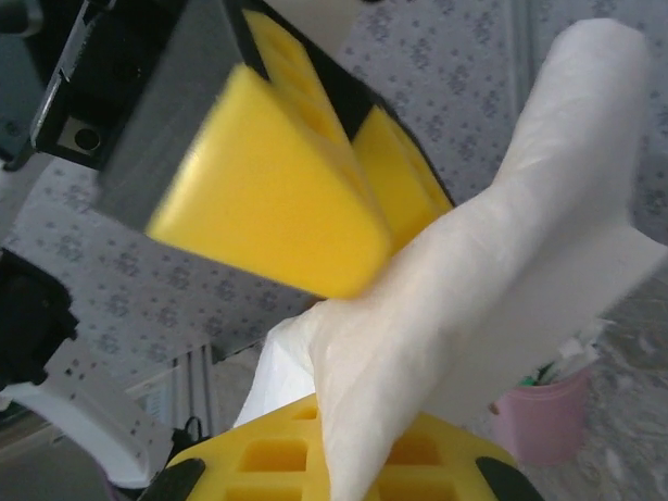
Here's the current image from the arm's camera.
1. Range to the spot at pixel x=76, y=168? Round it.
24 inches
2. Check which of the spot at pixel x=655, y=375 and the spot at pixel x=304, y=115 is farther from the camera.
The spot at pixel x=655, y=375
3. Tell me which of the spot at pixel x=442, y=41 and the spot at pixel x=89, y=147 sits nearer to the lens.
The spot at pixel x=89, y=147
4. Is the spot at pixel x=38, y=372 or is the spot at pixel x=316, y=142 the farther one from the camera?
The spot at pixel x=38, y=372
